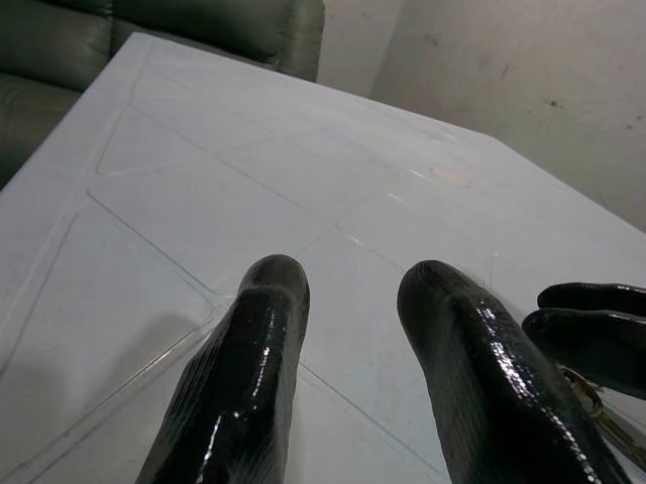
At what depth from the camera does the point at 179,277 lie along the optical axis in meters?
0.183

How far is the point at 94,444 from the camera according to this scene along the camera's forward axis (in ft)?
0.364

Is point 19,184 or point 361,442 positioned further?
point 19,184

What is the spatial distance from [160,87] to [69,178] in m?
0.252

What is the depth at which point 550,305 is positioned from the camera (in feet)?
0.743

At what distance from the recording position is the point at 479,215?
1.347ft

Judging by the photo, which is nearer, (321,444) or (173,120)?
(321,444)

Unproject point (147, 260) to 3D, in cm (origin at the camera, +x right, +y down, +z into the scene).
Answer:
(-8.3, 1.0, 18.5)

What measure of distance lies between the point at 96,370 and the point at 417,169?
0.413 meters

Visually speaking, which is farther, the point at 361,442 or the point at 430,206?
the point at 430,206

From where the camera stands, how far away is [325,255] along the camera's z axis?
241mm

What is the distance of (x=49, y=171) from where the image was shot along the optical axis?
220 mm

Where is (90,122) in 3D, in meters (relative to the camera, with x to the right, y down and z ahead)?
(-0.175, -0.084, 0.294)

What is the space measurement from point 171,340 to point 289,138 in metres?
0.306

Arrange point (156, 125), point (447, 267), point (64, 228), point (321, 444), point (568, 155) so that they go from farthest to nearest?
point (568, 155) → point (156, 125) → point (64, 228) → point (321, 444) → point (447, 267)

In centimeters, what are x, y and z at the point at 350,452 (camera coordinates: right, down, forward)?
(0.7, 7.1, 13.5)

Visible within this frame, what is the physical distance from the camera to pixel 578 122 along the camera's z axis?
986 millimetres

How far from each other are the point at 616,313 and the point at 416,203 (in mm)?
222

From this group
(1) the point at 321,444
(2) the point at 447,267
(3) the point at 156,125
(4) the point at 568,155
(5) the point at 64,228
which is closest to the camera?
(2) the point at 447,267

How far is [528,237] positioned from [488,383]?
0.376 m

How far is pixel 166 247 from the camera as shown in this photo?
199 millimetres

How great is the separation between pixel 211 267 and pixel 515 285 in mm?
212

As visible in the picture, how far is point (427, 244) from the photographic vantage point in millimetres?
304
